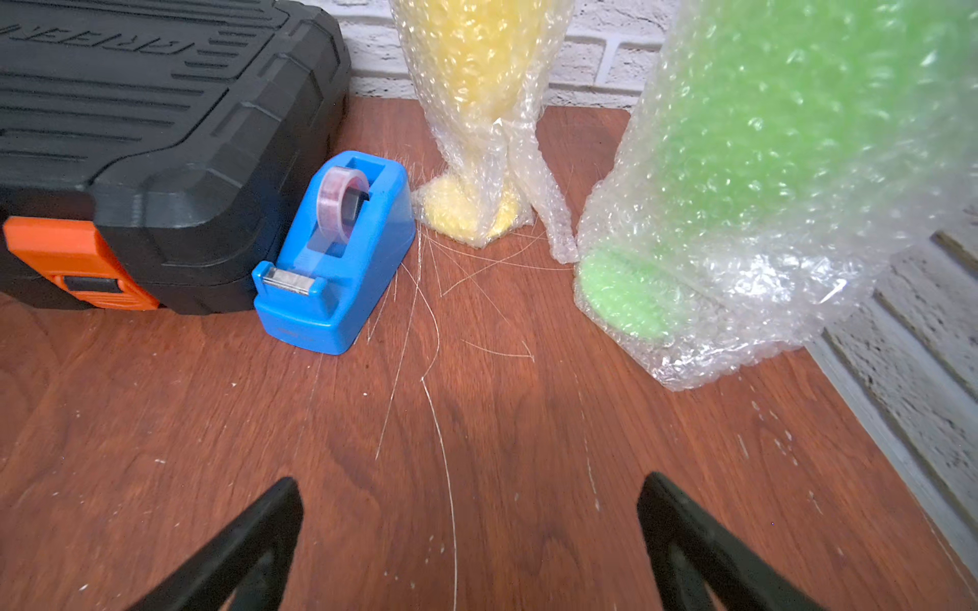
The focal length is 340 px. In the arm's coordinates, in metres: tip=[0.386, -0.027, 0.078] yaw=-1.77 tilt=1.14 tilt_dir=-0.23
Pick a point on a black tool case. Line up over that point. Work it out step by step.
Black tool case: at (174, 107)
Where the gripper would land: (464, 530)
Error right in the picture ≈ -0.166 m
Error up in the picture ≈ 0.174 m
Picture right, in the arm's axes = (cos(yaw), sin(yaw)) = (cos(-1.77), sin(-1.77)) = (-0.198, -0.980)
Picture up, in the arm's axes = (-sin(yaw), cos(yaw)) = (0.980, -0.198)
Move = error right × picture right + error up × picture up = -0.166 × (-0.198, -0.980) + 0.174 × (0.980, -0.198) = (0.203, 0.128) m
Target = tip + move = (0.386, -0.027) + (0.203, 0.128) = (0.589, 0.101) m
Length of the move = √(0.203² + 0.128²) = 0.240 m
Already lined up (within 0.02 m)? 0.240 ≥ 0.02, so no
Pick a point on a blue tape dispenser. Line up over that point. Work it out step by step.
Blue tape dispenser: at (351, 234)
Where the gripper would land: (464, 530)
Error right in the picture ≈ -0.067 m
Error up in the picture ≈ 0.127 m
Picture right, in the arm's axes = (cos(yaw), sin(yaw)) = (cos(-1.77), sin(-1.77)) = (-0.198, -0.980)
Picture up, in the arm's axes = (-sin(yaw), cos(yaw)) = (0.980, -0.198)
Move = error right × picture right + error up × picture up = -0.067 × (-0.198, -0.980) + 0.127 × (0.980, -0.198) = (0.138, 0.041) m
Target = tip + move = (0.386, -0.027) + (0.138, 0.041) = (0.524, 0.014) m
Length of the move = √(0.138² + 0.041²) = 0.144 m
Already lined up (within 0.02 m)? 0.144 ≥ 0.02, so no
